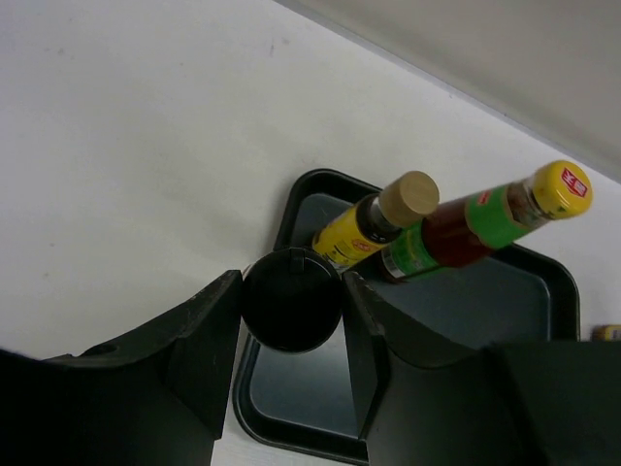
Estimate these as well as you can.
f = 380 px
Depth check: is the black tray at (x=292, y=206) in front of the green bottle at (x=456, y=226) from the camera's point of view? No
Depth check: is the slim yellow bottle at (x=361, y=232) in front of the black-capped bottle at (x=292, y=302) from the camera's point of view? No
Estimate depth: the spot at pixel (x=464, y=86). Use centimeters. Looks like 48.2 cm.
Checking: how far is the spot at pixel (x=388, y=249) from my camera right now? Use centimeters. Approximately 34.6 cm.
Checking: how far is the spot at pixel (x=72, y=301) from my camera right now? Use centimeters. The camera is 28.7 cm from the spot at pixel (x=72, y=301).
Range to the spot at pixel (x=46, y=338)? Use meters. Depth: 0.275 m.
